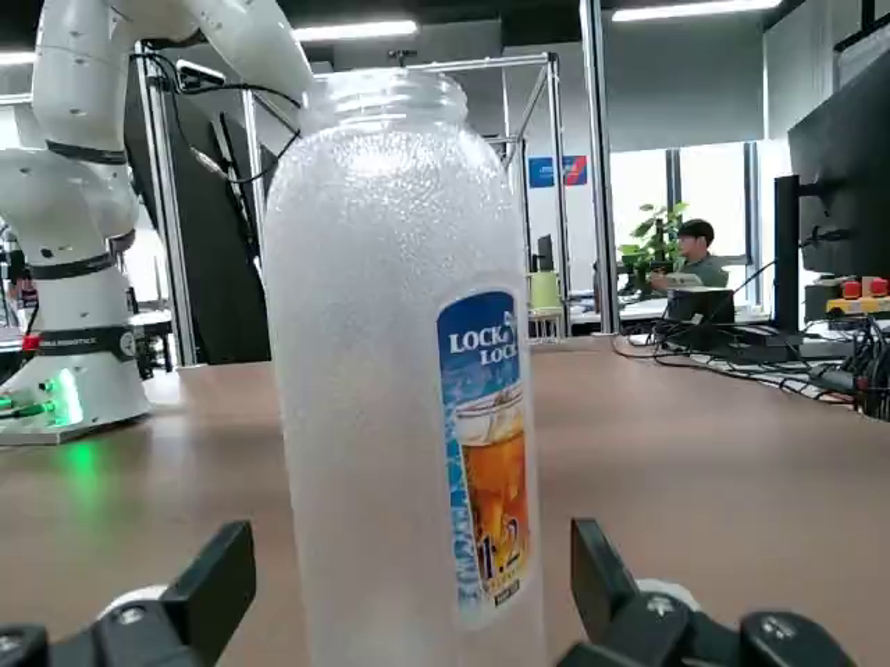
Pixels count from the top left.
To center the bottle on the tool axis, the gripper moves zero centimetres to the left and five centimetres up.
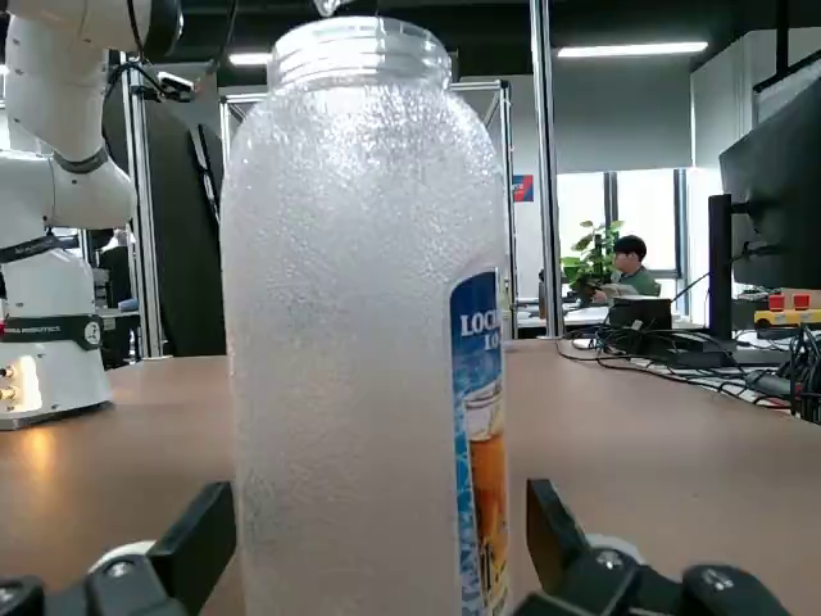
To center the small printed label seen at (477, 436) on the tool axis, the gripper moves three centimetres to the right and two centimetres up.
